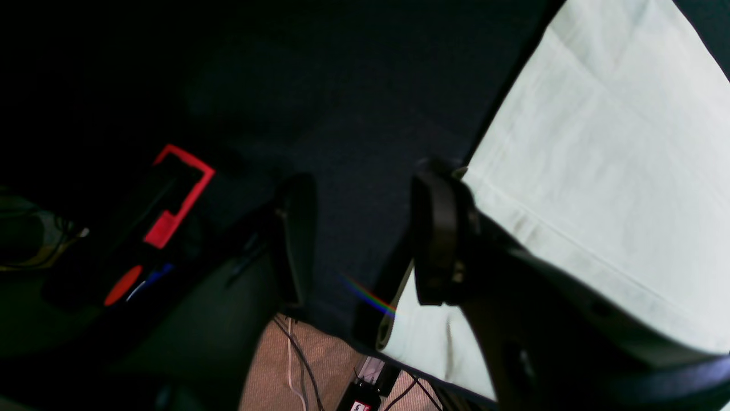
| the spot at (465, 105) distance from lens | 22.0cm |
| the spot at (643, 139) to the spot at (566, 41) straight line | 10.3cm |
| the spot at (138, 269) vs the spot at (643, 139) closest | the spot at (138, 269) |
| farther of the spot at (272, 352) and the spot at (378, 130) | the spot at (272, 352) |
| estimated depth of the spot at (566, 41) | 23.6cm |
